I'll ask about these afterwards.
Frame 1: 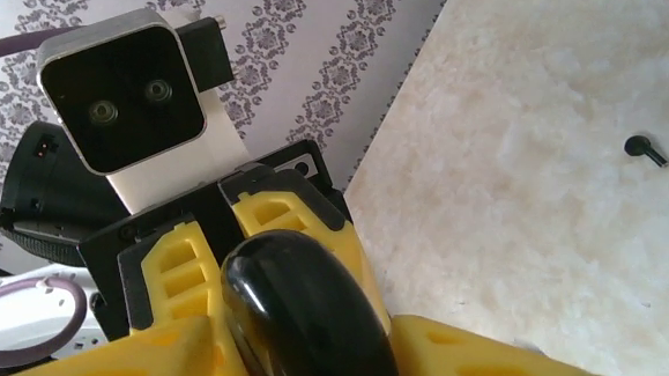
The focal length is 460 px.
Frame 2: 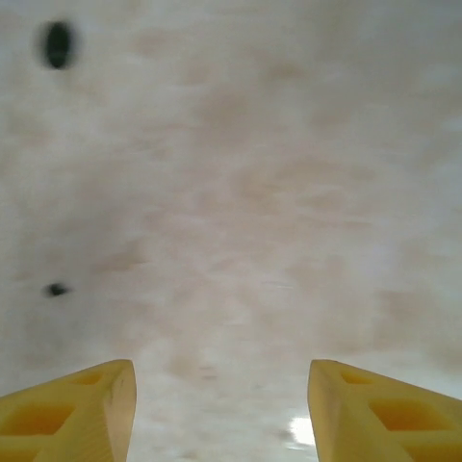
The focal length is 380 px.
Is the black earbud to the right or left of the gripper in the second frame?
Left
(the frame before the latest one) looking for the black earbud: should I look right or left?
Right
